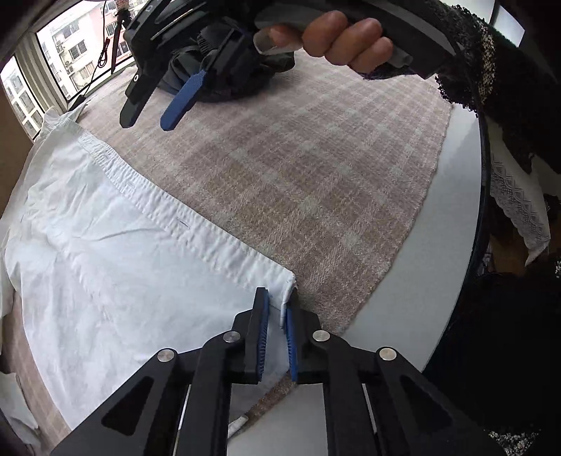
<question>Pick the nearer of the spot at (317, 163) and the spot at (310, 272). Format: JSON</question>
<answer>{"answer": "spot at (310, 272)"}</answer>
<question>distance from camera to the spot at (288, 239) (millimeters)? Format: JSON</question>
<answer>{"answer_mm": 155}</answer>
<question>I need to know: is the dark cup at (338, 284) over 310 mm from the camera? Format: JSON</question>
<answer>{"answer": null}</answer>
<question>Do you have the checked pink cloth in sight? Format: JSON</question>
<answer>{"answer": true}</answer>
